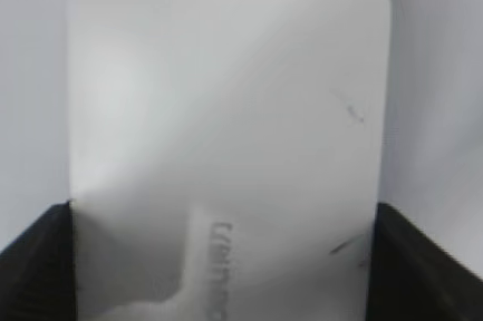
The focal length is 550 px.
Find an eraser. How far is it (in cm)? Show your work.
Location: (228, 99)
Opposite edges: (70, 168), (378, 179)
Size in the image = sqrt((378 - 70)^2 + (179 - 168)^2) = 308 px
Actual size: about 5.9 cm
Depth = focal length * actual size / size in the image = 550 * 5.9 / 308 = 10.5 cm
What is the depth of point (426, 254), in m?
0.094
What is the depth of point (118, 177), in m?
0.106
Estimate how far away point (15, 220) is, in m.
0.143
